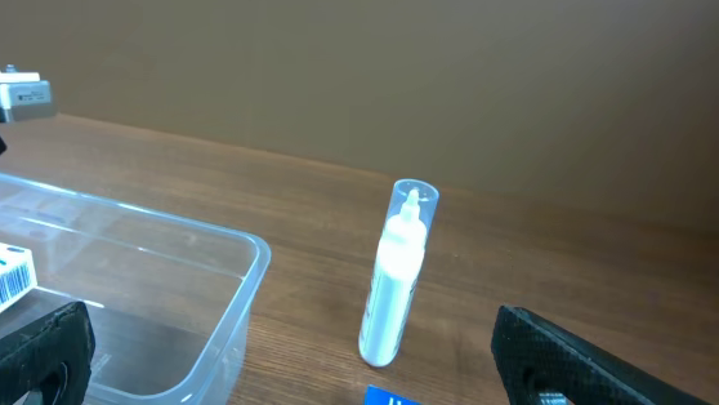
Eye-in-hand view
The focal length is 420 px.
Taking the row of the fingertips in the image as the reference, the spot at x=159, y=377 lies below it.
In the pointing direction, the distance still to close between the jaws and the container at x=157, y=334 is 16.1 centimeters.
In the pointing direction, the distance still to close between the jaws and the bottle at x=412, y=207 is 16.3 centimeters.
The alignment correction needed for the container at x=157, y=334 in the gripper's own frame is 11.1 centimeters to the left and 17.0 centimeters down.
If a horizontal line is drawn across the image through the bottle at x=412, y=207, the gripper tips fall below it.
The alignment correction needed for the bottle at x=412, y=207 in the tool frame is 6.9 centimeters to the right and 6.1 centimeters down.
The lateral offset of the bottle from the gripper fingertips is 6.9 centimeters to the right.
